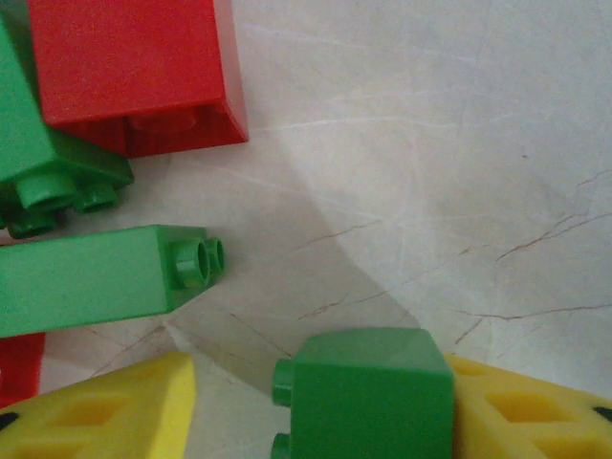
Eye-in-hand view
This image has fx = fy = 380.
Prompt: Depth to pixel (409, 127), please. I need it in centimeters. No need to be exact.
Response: 10 cm.

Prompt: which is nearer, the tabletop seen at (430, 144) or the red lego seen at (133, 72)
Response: The red lego.

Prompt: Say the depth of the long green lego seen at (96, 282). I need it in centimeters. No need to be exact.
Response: 6 cm.

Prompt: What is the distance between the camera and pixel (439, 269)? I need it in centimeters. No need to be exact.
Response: 9 cm.

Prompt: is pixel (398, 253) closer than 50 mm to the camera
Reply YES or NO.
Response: NO.

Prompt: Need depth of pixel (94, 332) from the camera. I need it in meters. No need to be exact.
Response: 0.09 m.

